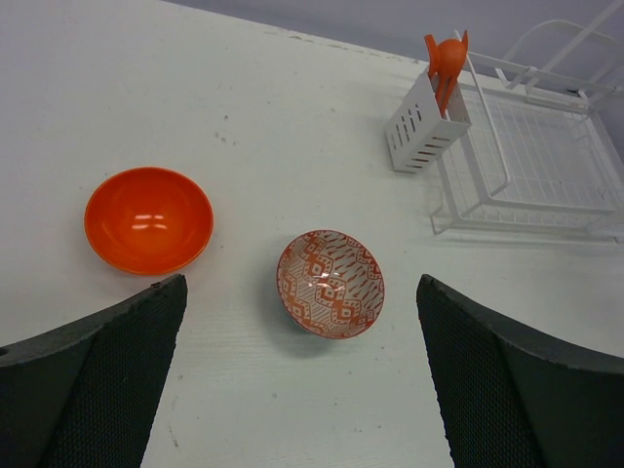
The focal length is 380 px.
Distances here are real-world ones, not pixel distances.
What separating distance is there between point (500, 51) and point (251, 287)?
0.69 meters

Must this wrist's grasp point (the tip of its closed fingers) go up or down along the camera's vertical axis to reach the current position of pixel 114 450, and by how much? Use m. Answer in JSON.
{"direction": "down", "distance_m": 0.033}

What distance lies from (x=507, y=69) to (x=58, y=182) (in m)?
0.65

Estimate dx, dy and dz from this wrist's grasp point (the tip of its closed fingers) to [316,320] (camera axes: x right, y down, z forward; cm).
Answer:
(0.6, 6.4, 25.9)

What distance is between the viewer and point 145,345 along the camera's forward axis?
4.64 inches

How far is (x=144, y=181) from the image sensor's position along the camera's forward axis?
37.5 cm

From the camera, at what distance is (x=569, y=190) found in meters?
0.67

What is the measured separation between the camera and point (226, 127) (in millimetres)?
492

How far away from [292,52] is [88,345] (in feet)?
1.95

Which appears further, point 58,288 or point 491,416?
point 58,288

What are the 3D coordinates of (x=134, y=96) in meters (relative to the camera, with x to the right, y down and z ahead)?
(-0.228, -0.175, 0.467)

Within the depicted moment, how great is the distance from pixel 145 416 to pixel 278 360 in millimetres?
282

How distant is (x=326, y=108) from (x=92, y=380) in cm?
52.8

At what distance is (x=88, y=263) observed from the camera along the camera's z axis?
1.215ft

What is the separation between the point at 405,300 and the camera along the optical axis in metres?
0.47

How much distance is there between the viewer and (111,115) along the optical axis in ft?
1.46

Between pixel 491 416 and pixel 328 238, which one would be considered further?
pixel 328 238

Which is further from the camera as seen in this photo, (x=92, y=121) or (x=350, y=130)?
(x=350, y=130)

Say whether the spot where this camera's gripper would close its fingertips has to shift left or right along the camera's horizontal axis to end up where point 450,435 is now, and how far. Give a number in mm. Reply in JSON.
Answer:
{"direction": "right", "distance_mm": 46}

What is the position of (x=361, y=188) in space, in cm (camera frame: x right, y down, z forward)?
(5.9, -6.7, 52.2)

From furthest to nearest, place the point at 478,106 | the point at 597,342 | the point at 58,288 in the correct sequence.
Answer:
the point at 478,106
the point at 597,342
the point at 58,288

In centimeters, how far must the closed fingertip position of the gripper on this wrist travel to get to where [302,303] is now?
27.0

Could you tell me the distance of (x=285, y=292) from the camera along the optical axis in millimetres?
401

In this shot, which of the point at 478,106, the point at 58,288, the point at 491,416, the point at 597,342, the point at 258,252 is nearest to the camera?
the point at 491,416

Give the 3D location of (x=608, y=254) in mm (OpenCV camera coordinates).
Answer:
(491, 30, 635)

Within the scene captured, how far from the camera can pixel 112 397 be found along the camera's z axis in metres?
0.10
